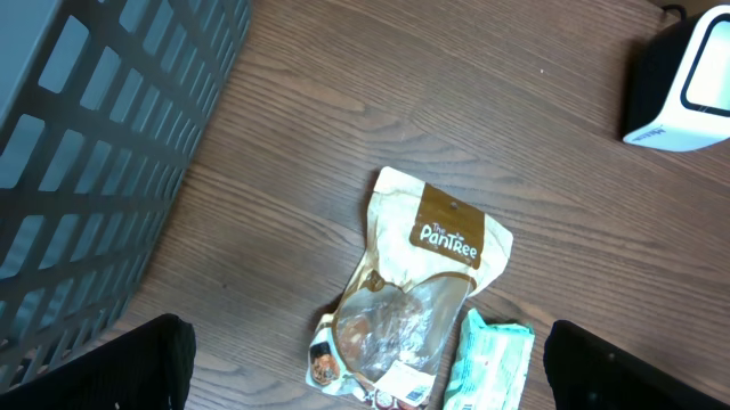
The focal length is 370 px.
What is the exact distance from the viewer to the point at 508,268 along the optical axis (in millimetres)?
391

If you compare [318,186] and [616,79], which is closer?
[318,186]

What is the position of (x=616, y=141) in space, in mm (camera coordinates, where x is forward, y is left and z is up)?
(414, -281, 73)

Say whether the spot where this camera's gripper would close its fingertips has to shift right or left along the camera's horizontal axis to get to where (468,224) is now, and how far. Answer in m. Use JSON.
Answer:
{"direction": "right", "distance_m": 0.094}

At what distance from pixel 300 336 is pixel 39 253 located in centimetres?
23.8

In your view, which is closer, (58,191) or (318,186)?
(58,191)

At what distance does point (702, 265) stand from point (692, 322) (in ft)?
0.22

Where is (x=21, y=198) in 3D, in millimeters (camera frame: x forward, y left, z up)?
(138, 131, 3)

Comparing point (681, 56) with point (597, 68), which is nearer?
point (681, 56)

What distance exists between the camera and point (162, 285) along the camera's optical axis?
1.133 feet

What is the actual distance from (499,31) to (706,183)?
0.30 metres

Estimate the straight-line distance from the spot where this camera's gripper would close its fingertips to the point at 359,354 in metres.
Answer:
0.25

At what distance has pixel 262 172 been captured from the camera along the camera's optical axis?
36.1 centimetres

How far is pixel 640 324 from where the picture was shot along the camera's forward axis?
409 mm

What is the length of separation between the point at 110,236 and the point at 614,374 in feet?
0.86

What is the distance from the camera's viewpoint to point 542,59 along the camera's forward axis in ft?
1.33

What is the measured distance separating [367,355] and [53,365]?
22.1cm

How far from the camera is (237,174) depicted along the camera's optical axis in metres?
0.36

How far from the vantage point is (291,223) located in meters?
0.36

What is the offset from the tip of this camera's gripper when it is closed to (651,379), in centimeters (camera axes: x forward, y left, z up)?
(-3.1, -5.1, 0.3)

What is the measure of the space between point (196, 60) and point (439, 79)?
0.24 metres

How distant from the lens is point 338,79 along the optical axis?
1.228 feet

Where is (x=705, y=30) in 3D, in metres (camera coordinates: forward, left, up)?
(0.339, -0.312, 0.163)

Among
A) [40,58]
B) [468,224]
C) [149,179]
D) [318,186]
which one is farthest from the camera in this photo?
[318,186]

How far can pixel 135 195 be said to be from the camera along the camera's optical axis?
24.4 cm

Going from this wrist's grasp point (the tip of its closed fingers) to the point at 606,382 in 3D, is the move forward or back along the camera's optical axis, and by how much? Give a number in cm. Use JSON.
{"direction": "back", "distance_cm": 2.2}

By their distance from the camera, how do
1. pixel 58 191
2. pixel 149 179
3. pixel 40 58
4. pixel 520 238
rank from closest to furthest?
pixel 40 58
pixel 58 191
pixel 149 179
pixel 520 238
